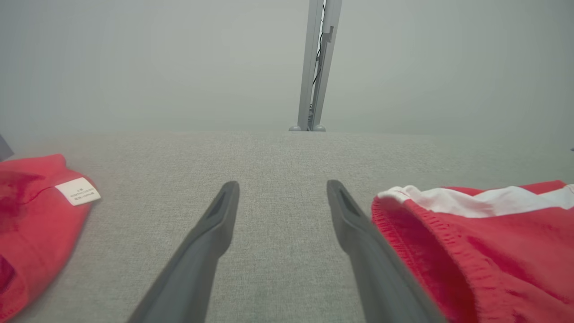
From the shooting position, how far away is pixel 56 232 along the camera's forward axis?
0.174 metres

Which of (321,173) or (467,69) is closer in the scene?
(321,173)

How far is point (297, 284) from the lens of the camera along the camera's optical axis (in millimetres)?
166

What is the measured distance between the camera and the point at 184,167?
273 millimetres

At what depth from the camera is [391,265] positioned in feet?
0.208

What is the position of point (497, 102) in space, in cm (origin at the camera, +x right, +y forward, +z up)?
(65.1, 65.2, 21.8)

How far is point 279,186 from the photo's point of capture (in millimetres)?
251

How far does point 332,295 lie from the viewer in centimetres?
16.1

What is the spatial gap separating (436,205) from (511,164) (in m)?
0.266

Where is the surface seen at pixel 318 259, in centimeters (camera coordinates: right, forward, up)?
(2.6, 18.3, -7.2)

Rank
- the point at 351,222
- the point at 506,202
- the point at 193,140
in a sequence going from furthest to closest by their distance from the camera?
the point at 193,140, the point at 506,202, the point at 351,222

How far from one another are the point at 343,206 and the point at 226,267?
0.125 metres

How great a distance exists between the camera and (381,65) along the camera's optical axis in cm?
58.4

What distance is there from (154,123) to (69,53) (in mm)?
248

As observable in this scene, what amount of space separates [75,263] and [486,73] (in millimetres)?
926

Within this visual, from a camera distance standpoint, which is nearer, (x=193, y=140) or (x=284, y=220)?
(x=284, y=220)

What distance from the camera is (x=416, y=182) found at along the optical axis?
0.891ft

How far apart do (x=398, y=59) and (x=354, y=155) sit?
42.7 centimetres

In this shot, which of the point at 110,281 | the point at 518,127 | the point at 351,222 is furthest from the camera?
the point at 518,127

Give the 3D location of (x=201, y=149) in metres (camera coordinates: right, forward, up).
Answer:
(-0.123, 0.314, 0.034)

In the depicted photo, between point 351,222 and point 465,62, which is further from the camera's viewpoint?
point 465,62

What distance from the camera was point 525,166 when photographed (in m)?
0.337

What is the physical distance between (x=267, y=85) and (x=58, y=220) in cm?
52.0
